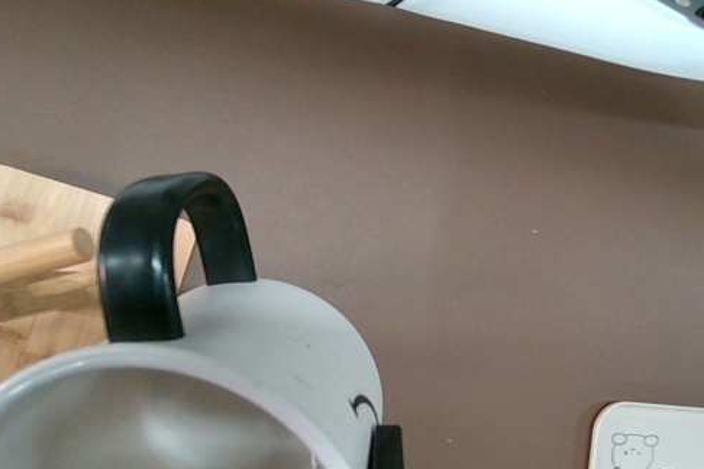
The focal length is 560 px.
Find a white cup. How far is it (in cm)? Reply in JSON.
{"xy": [144, 427], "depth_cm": 17.6}
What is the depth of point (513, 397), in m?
0.551
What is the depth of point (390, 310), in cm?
51.8
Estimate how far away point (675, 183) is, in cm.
62.0
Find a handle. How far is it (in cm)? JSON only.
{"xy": [136, 236], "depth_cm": 11.2}
